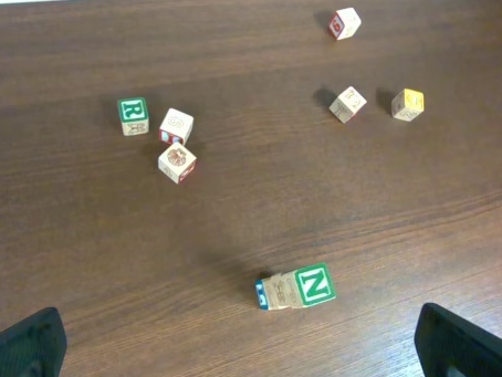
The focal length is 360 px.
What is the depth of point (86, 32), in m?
0.457
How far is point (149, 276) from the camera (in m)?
0.378
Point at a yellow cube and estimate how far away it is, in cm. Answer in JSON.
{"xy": [408, 103], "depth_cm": 49.5}
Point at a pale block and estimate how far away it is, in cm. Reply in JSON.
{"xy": [177, 159], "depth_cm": 39.5}
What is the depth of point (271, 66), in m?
0.503
